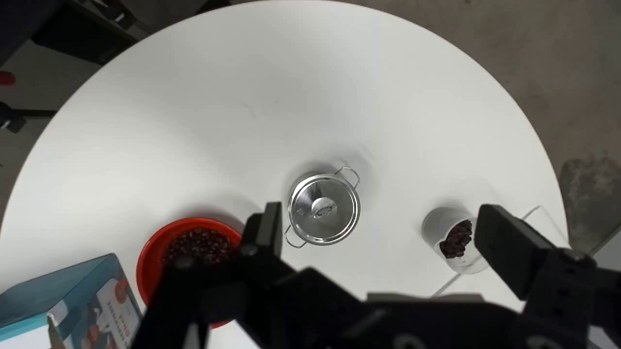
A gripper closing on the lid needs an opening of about 4 in.
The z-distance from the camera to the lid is 19 in.
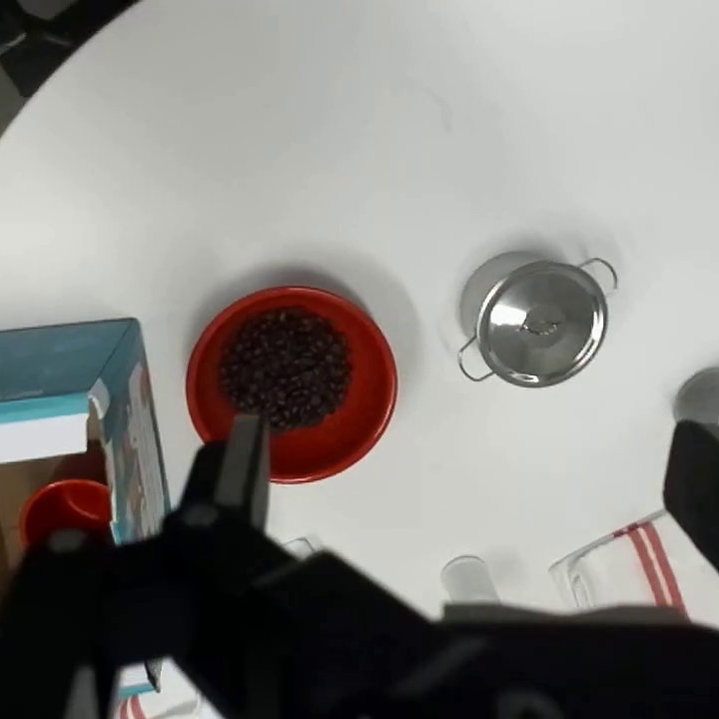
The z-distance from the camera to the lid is 22 in.
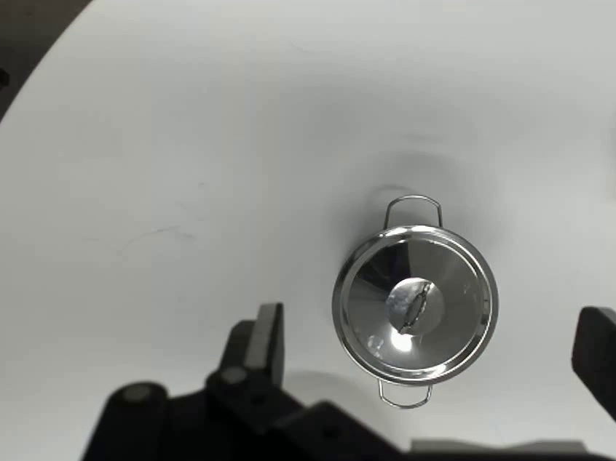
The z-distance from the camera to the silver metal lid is 13 in.
